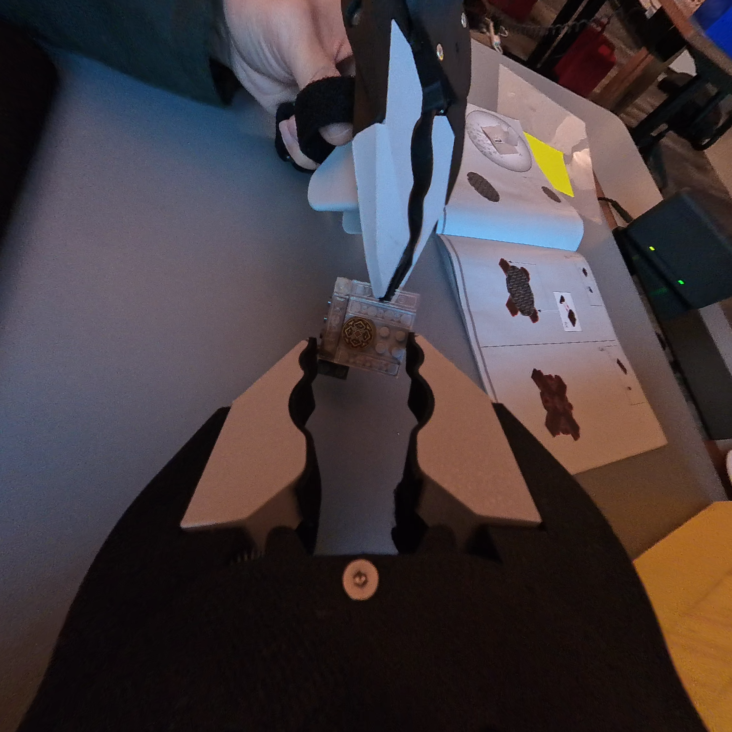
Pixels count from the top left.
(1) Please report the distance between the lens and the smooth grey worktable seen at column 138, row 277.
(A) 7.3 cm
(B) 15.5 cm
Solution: (B) 15.5 cm
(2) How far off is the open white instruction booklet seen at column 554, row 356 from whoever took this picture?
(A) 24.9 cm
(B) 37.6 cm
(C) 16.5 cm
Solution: (A) 24.9 cm
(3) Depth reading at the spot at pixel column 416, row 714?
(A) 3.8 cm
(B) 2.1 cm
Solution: (A) 3.8 cm
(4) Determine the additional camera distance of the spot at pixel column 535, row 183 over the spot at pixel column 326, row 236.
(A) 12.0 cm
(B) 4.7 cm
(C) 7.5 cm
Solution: (A) 12.0 cm
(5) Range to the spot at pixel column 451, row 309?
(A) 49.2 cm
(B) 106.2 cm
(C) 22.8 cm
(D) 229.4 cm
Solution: (C) 22.8 cm
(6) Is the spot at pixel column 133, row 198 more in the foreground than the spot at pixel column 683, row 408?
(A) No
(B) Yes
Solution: (B) Yes
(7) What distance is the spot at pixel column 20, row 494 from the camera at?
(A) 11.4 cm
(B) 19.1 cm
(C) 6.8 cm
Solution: (A) 11.4 cm
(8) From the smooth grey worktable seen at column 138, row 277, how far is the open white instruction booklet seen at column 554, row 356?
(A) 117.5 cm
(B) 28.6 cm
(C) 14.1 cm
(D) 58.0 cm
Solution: (B) 28.6 cm
